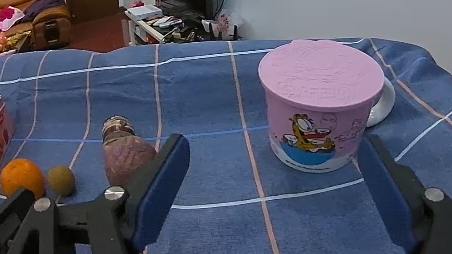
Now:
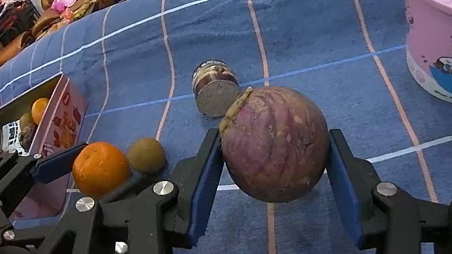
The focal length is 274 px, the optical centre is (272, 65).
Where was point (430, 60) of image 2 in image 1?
[279, 136]
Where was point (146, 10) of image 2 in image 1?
[76, 63]
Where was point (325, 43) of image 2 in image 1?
[208, 117]
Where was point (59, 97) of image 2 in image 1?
out of view
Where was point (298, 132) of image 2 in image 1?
moved
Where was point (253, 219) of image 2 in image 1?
hidden
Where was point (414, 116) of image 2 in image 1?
[265, 178]
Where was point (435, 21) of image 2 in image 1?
[278, 107]
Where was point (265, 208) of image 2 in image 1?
hidden
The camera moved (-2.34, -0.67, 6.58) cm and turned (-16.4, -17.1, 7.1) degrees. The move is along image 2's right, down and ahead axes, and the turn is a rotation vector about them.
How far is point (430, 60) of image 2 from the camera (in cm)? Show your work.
In image 1: (279, 136)
Lens distortion: too large to triangulate
Depth ≈ 15.1 cm
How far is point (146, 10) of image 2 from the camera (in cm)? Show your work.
In image 1: (76, 63)
Lens distortion: too large to triangulate
Depth ≈ 26.4 cm
